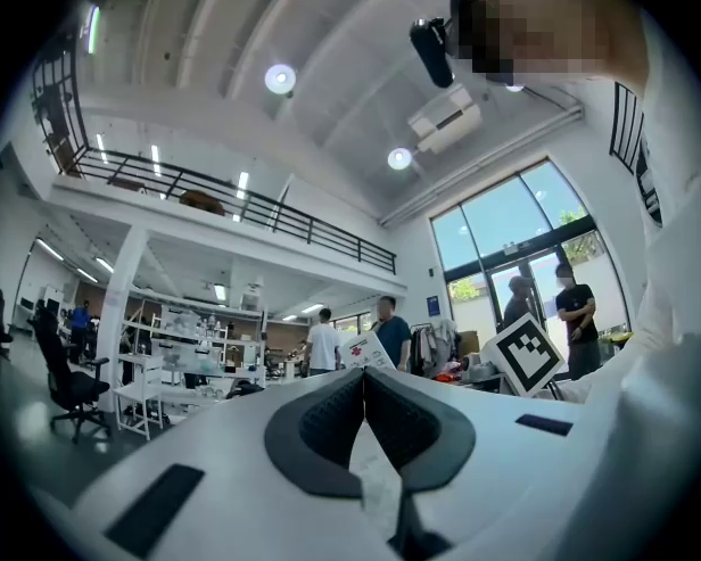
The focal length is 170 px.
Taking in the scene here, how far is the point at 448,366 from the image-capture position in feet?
8.672

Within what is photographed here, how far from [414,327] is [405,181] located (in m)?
4.490

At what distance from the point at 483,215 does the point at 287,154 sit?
5243mm

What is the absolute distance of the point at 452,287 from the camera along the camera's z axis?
4026 millimetres

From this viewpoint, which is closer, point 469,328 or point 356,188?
point 469,328

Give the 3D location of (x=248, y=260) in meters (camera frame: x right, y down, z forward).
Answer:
(-1.584, -0.321, 2.462)

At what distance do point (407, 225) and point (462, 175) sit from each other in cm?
219.3

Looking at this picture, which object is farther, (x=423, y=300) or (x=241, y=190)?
(x=423, y=300)

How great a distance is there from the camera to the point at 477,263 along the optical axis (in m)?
3.627

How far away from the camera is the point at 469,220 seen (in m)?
3.990

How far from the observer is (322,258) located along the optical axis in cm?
319.1

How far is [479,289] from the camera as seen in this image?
351.6cm

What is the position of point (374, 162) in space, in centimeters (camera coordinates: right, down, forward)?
(68.8, -346.0, 441.7)

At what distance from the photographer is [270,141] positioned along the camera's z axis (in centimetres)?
325.6

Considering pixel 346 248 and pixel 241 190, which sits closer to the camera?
pixel 241 190

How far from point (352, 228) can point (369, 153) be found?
2.225 metres

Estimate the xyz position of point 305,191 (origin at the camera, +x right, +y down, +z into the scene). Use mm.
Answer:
(-1151, -2259, 4042)

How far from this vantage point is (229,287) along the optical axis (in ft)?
12.256

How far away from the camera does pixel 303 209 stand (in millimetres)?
3803

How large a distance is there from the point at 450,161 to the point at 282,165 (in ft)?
14.772

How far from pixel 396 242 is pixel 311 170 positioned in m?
3.339
